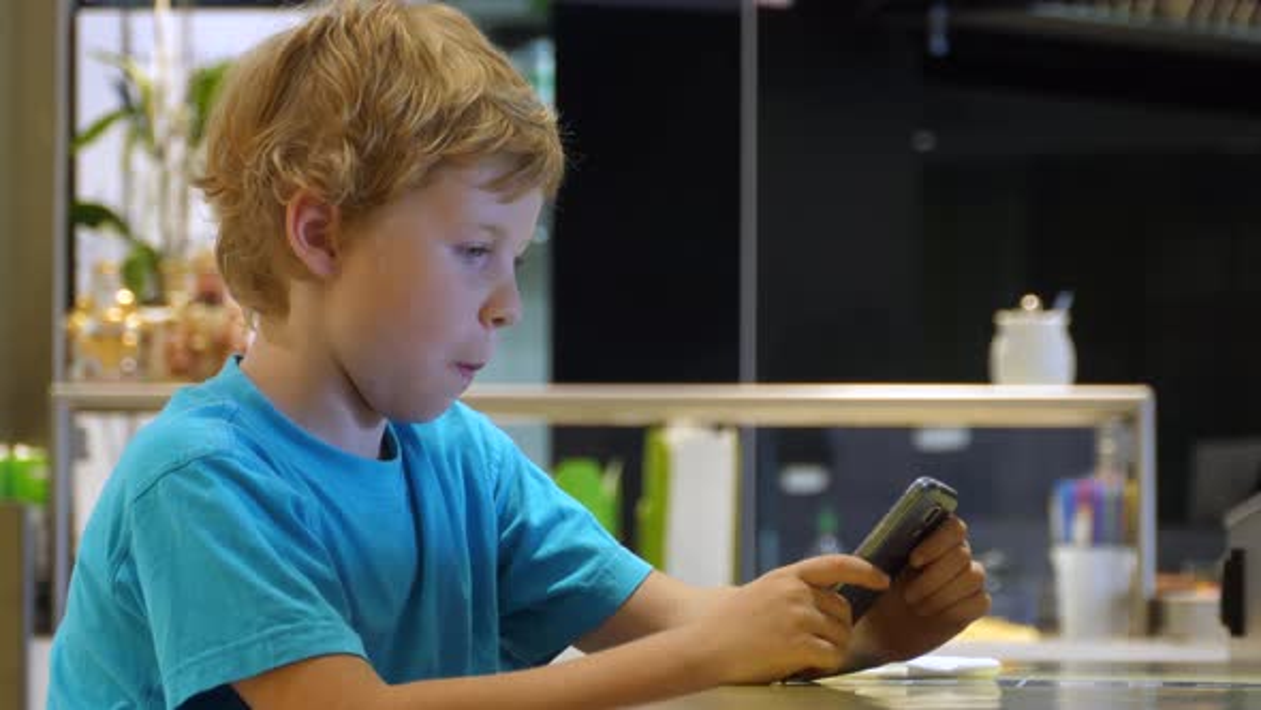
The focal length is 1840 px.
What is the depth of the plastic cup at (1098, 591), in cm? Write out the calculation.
Endpoints: (1093, 545), (1093, 639)
Physical span ≈ 14.1 cm
Span in the image = 639 - 545 = 94 px
Depth = focal length × physical span / span in the image = 1840 × 14.1 / 94 = 276.0 cm
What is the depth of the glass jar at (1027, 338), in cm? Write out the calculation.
Endpoints: (1031, 293), (1031, 384)
Physical span ≈ 14.8 cm
Span in the image = 384 - 293 = 91 px
Depth = focal length × physical span / span in the image = 1840 × 14.8 / 91 = 299.3 cm
